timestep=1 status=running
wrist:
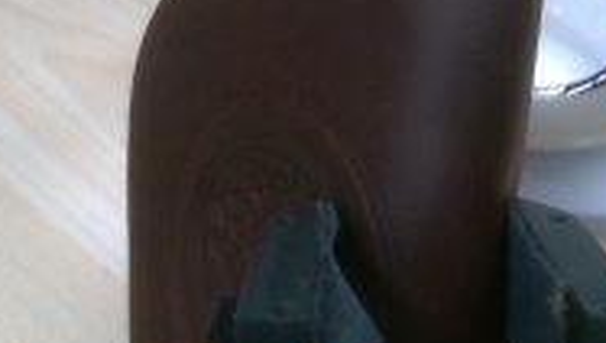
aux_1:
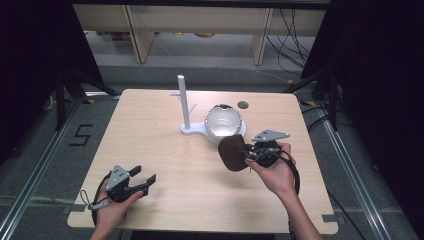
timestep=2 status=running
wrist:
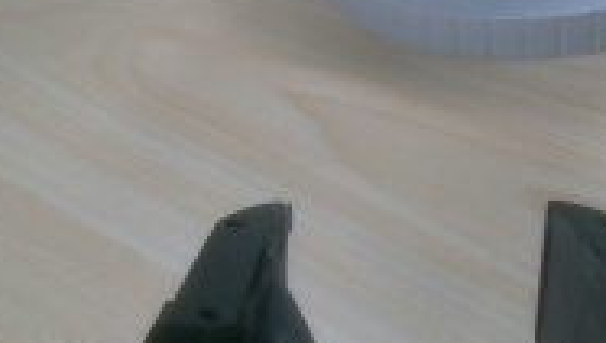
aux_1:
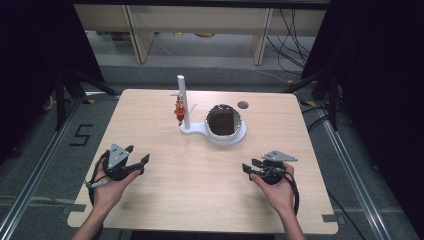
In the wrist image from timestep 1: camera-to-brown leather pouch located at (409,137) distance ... 9.3 cm
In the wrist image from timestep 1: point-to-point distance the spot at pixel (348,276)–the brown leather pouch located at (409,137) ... 2.2 cm
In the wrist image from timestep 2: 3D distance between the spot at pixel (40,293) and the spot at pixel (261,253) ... 12.3 cm
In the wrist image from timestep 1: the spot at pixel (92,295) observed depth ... 24.8 cm
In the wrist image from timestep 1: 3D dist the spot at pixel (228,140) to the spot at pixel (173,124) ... 1.8 cm
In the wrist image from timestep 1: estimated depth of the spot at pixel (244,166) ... 11.6 cm
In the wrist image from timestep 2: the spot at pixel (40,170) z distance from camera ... 22.6 cm
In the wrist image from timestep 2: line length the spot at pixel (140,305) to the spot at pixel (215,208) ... 3.4 cm
